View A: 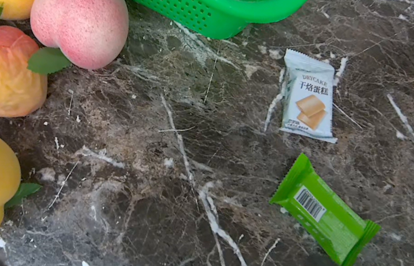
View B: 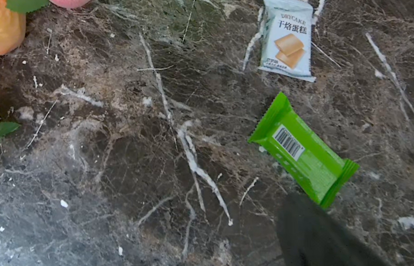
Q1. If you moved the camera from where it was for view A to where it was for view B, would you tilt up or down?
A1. down

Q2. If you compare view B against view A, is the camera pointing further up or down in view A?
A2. up

